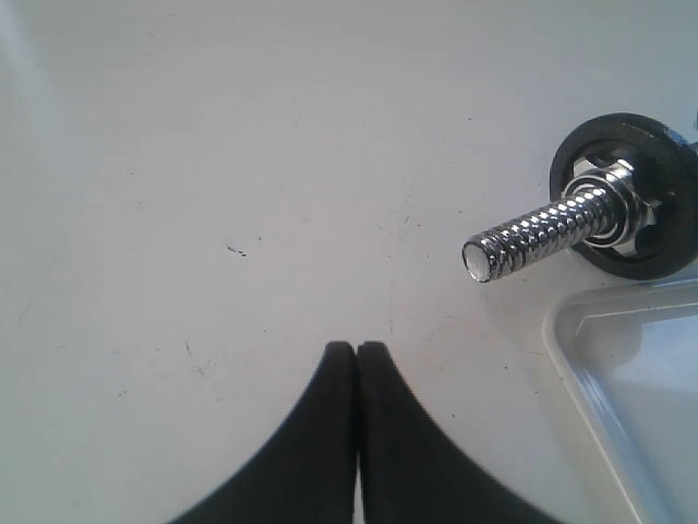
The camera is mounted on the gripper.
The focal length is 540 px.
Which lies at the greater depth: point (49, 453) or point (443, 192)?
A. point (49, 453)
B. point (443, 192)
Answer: B. point (443, 192)
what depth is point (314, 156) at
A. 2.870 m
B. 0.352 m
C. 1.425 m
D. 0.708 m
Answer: B. 0.352 m
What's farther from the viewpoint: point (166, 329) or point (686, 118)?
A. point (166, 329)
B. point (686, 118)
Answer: B. point (686, 118)
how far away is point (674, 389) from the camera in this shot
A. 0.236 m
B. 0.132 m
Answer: A. 0.236 m
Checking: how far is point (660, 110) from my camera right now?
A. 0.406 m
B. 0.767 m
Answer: A. 0.406 m
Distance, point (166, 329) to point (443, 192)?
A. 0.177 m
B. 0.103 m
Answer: A. 0.177 m
